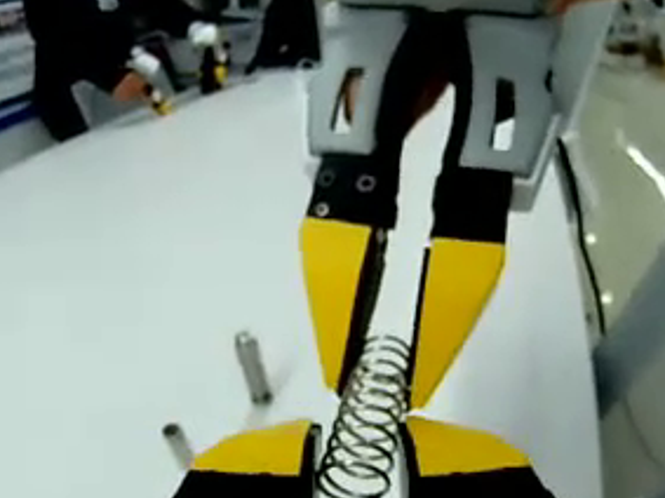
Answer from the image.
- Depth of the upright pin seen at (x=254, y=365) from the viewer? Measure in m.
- 0.321 metres
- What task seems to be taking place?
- Handling small metal parts
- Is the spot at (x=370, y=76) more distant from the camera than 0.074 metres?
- Yes
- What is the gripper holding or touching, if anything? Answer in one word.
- Spring
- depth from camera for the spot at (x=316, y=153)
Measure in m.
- 0.150 metres
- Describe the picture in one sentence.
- Yellow-tipped grippers meet around a metal coil over a white table, with two small metal cylinders nearby and people working in the background.
